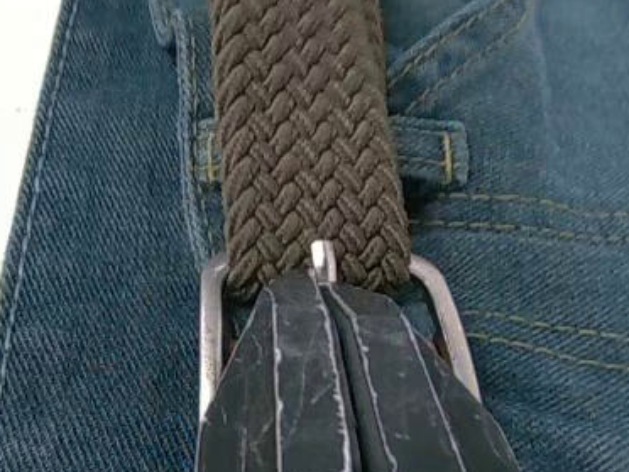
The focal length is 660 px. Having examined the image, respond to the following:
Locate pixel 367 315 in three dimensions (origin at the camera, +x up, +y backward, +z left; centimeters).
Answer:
(-1.0, -8.5, -0.7)

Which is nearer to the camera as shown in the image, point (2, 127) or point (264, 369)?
point (264, 369)

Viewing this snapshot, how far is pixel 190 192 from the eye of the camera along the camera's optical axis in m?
0.125

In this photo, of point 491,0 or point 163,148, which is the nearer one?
point 163,148

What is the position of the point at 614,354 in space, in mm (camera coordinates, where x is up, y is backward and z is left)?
(-21, -118, -52)

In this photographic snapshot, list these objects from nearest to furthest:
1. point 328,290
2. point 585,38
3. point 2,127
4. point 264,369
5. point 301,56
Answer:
point 264,369 < point 328,290 < point 301,56 < point 2,127 < point 585,38

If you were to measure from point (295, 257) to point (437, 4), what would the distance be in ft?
0.313

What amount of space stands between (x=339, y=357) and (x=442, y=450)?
1.5 centimetres

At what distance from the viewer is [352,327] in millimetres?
81

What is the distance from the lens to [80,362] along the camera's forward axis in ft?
0.356

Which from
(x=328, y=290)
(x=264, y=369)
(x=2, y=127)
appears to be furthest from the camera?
(x=2, y=127)

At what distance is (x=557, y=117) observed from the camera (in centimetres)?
15.4

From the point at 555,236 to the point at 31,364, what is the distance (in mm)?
98

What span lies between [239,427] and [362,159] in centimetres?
5.7

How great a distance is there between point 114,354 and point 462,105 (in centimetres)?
8.8

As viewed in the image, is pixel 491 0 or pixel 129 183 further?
pixel 491 0

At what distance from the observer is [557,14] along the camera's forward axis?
0.178 meters

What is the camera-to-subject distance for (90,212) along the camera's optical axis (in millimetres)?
125

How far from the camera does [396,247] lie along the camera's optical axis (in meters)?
0.106

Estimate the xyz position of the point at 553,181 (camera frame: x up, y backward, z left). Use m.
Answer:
(0.011, -0.140, -0.049)

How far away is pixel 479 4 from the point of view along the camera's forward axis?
0.163m

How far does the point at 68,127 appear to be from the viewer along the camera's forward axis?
0.446ft
